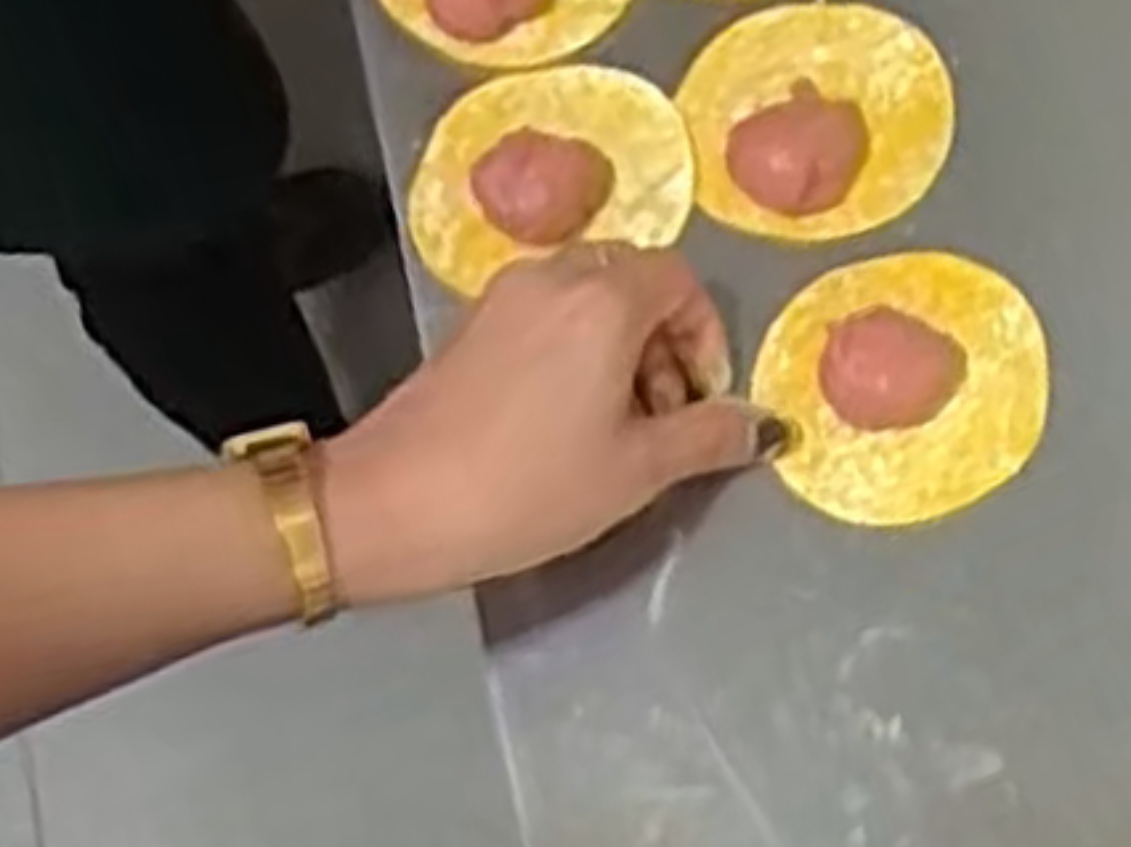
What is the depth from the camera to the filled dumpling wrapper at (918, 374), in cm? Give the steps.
Edge pixels: (751, 386), (1050, 386)
Real size across the line of sight ≈ 8.5 cm
Apparent size = 1050 - 751 = 299 px
Focal length ≈ 1900 px
Depth = focal length × real size / apparent size = 1900 × 8.5 / 299 = 54.0 cm
